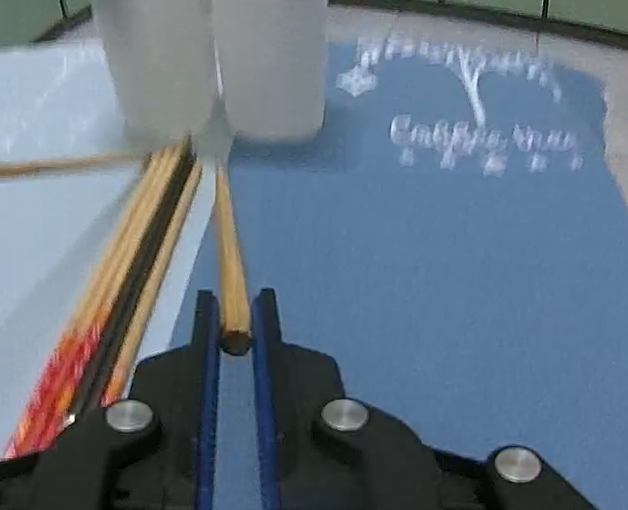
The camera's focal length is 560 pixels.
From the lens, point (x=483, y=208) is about 31.0 cm away.
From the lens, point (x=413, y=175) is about 33.2 cm away.
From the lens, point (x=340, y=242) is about 29.2 cm away.
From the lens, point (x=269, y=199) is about 31.9 cm away.
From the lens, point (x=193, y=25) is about 30.8 cm away.
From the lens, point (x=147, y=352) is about 24.1 cm away.
